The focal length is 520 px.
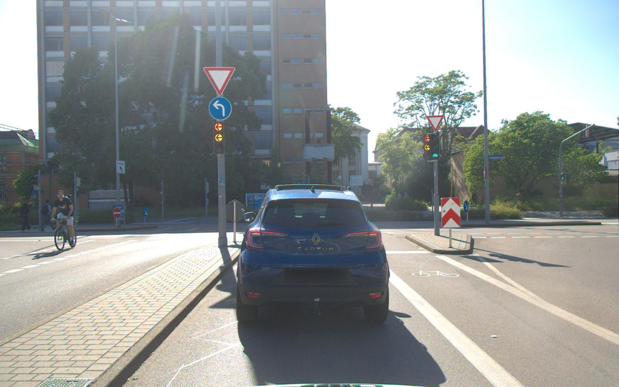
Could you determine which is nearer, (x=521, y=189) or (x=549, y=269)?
(x=549, y=269)

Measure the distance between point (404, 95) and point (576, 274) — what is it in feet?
202

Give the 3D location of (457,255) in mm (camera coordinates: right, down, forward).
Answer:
(3553, 1547, 12922)

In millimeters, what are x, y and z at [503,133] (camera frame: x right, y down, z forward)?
(16096, -4626, 44305)

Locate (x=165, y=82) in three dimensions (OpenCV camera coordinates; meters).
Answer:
(-14.33, -9.92, 50.14)

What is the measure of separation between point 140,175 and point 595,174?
42994 millimetres

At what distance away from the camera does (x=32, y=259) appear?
13705mm

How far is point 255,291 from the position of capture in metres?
5.67

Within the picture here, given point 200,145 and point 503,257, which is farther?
point 200,145

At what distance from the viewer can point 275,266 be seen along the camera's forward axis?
562 centimetres

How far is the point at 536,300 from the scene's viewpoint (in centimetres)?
757

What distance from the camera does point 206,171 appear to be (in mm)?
62733

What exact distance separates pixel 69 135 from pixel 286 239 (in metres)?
54.4

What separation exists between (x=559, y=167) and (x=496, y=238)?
114ft

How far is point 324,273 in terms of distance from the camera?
5757 mm

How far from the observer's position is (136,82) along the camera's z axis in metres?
51.2

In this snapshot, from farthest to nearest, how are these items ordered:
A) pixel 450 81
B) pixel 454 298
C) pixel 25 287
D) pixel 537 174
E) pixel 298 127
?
pixel 298 127 > pixel 450 81 > pixel 537 174 > pixel 25 287 > pixel 454 298

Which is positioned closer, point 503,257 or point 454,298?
point 454,298

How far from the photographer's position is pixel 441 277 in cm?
954

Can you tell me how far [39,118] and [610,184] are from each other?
251 feet

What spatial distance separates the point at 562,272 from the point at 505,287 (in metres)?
2.35

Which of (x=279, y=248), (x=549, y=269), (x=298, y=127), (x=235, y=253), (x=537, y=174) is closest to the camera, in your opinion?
(x=279, y=248)

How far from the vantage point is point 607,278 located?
951 centimetres
